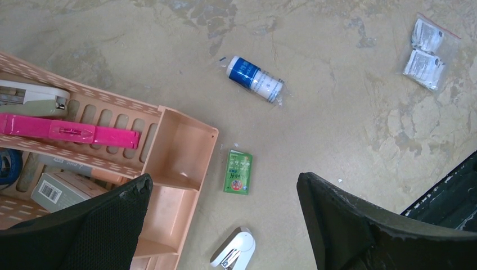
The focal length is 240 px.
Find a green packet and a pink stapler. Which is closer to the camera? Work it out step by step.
Green packet: at (239, 160), depth ~ 33.4 cm
Pink stapler: at (17, 125), depth ~ 29.4 cm
Depths: 29.4 < 33.4
Closer to the camera: pink stapler
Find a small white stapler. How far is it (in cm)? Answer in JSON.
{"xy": [232, 255], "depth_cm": 31.4}
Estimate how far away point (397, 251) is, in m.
0.06
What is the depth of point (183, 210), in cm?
31.1
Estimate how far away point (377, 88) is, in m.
0.39
